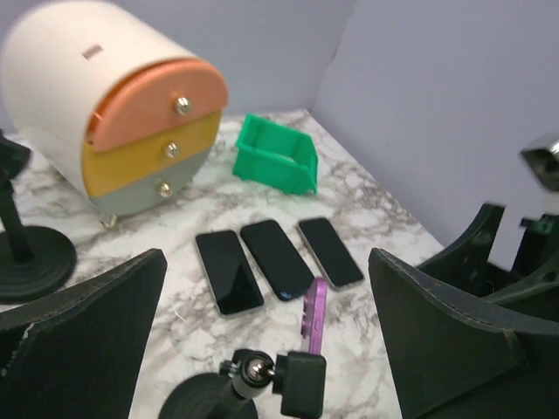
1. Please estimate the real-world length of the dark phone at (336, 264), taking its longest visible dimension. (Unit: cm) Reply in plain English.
The longest visible dimension of the dark phone at (336, 264) is 14.3cm.
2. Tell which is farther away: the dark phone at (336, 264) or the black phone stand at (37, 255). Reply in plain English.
Checking the dark phone at (336, 264) against the black phone stand at (37, 255), the farther from the camera turns out to be the dark phone.
